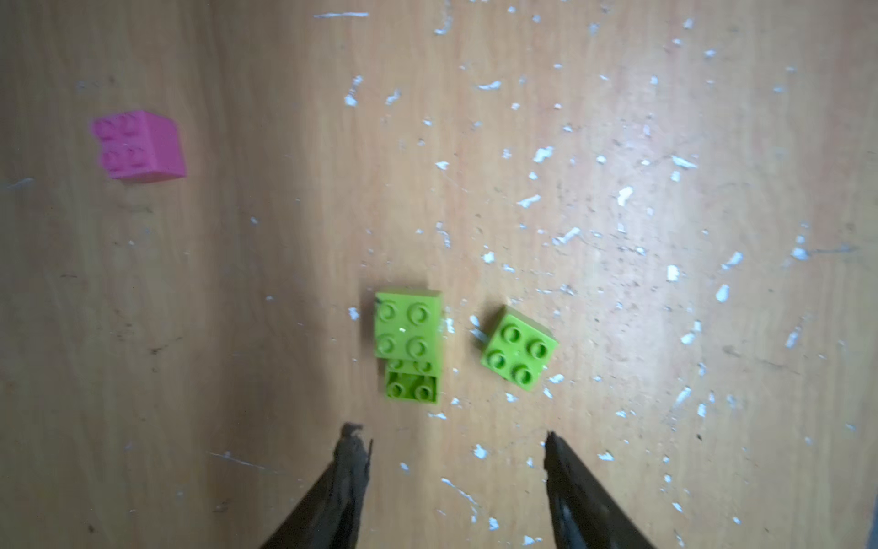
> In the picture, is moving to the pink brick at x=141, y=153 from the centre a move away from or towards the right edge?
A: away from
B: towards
A
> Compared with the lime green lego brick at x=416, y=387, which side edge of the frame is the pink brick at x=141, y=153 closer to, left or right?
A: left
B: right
A
